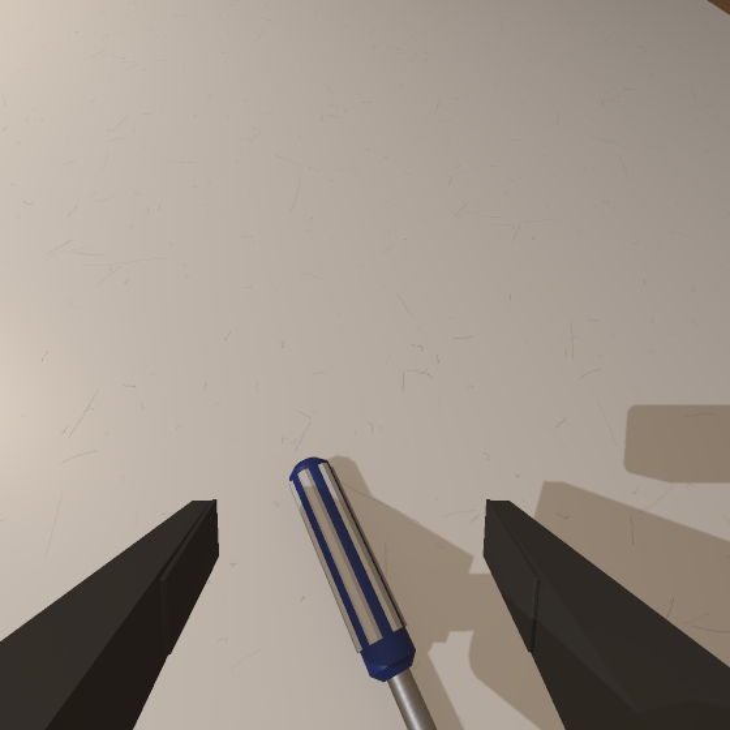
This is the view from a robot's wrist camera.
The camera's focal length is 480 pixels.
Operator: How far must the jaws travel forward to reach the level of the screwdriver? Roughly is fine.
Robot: The approach-axis offset between the TCP and the screwdriver is 15 millimetres.
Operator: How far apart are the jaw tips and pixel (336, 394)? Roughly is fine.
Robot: Right now, pixel (336, 394) is 83 millimetres from the gripper tips.
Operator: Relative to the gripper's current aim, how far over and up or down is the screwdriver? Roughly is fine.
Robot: To line the gripper up with the screwdriver, it should move 2 millimetres to the right and 27 millimetres down.
